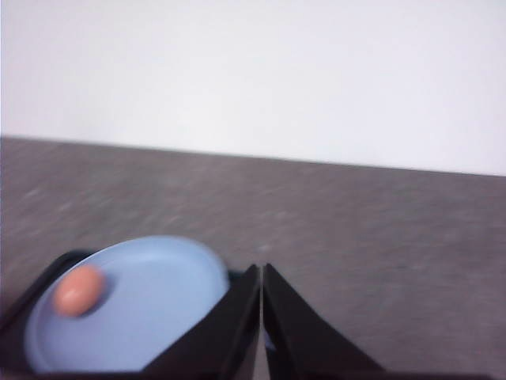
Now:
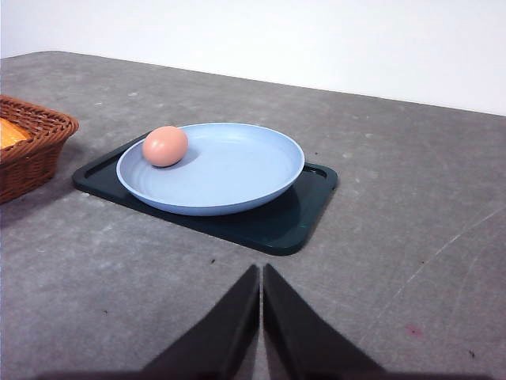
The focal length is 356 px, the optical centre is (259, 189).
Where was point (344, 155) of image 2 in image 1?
[261, 247]
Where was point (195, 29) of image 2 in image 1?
[93, 105]
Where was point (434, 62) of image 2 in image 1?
[329, 127]
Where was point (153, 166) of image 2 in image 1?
[70, 313]
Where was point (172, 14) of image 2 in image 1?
[64, 91]
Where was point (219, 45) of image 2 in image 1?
[121, 119]
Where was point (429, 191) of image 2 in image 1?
[339, 282]
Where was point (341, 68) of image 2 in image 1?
[248, 135]
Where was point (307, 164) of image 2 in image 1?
[229, 271]
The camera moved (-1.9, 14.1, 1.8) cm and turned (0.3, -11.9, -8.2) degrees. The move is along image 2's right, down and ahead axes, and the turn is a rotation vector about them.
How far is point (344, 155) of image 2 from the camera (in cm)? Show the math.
Same point in image 1: (261, 247)
Lens distortion: small
Corrected for the turn = (261, 247) rotated by (-0.3, 11.9, 8.2) degrees = (327, 255)
Shift in y = 255 - 155 = 100 px
Pixels from centre = 255 - 189 = 66 px
Depth = (focal length * move down - pixels from centre * move ahead) / shift = (356 * 14.1 - 66 * 1.8) / 100 = (5019.6 - 118.8) / 100 = 4900.8 / 100 = 49.0 cm
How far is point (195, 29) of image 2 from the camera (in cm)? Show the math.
Same point in image 1: (93, 105)
Lens distortion: small
Corrected for the turn = (93, 105) rotated by (-0.3, 11.9, 8.2) degrees = (188, 96)
Shift in y = 96 - 29 = 67 px
Pixels from centre = 96 - 189 = -93 px
Depth = (focal length * move down - pixels from centre * move ahead) / shift = (356 * 14.1 - (-93) * 1.8) / 67 = (5019.6 - (-167.4)) / 67 = 5187 / 67 = 77.4 cm
